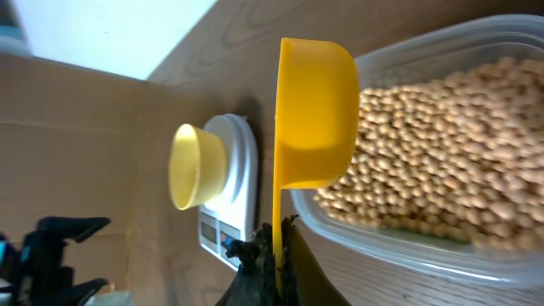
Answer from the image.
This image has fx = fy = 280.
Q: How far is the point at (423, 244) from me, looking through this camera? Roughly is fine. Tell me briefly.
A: 14 centimetres or so.
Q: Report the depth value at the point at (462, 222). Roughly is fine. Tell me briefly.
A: Somewhere near 14 centimetres.
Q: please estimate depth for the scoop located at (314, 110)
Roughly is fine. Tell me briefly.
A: Roughly 10 centimetres.
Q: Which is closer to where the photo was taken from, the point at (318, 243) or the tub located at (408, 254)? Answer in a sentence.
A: The tub located at (408, 254) is the nearer one.
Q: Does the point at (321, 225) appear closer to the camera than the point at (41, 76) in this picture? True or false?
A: True
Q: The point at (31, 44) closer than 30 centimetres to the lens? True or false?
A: False
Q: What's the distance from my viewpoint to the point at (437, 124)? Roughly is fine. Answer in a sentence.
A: Its depth is about 16 centimetres.
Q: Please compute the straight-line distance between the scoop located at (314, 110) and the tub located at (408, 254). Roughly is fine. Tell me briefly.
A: Close to 10 centimetres.
